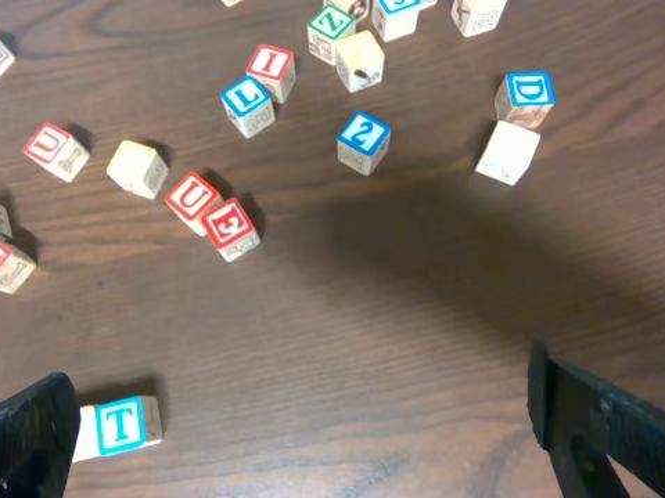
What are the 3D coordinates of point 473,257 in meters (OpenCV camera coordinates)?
(0.101, 0.006, 0.333)

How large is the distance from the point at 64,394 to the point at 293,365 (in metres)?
0.233

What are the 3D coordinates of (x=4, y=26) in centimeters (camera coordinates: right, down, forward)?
(-32.4, -22.1, 41.6)

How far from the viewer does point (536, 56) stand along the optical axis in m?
0.390

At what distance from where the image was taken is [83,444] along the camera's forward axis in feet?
0.870

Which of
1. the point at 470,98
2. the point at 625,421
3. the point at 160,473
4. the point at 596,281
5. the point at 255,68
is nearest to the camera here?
the point at 625,421

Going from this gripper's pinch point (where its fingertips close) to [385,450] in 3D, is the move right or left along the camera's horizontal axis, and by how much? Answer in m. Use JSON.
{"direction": "right", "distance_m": 0.042}

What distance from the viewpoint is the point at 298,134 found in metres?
0.369

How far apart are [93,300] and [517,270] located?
1.024 feet

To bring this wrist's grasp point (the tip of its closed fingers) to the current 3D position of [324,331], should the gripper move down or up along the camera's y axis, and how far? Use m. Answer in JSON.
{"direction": "down", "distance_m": 0.023}

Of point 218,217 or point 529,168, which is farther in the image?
point 529,168

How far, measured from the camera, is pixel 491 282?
0.327 m

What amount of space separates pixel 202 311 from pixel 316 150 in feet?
0.511

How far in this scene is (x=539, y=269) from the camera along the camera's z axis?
330 millimetres

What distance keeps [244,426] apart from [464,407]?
0.146 m

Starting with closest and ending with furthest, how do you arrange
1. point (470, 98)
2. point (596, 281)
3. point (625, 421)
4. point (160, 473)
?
point (625, 421)
point (160, 473)
point (596, 281)
point (470, 98)

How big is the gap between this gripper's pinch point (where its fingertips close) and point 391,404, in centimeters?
22.3

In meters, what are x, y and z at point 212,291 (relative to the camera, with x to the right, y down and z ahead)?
(-0.089, 0.031, 0.327)

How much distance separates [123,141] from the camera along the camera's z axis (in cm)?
33.4

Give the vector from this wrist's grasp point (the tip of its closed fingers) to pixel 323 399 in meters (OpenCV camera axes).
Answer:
(0.001, 0.067, 0.208)

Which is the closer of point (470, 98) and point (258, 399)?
point (258, 399)

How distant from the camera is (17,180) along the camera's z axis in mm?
359

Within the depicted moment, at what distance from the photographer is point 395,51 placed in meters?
0.394

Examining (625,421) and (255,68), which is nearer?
(625,421)

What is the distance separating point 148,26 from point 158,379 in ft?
1.064

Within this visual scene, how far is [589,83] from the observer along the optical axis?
38.0 cm
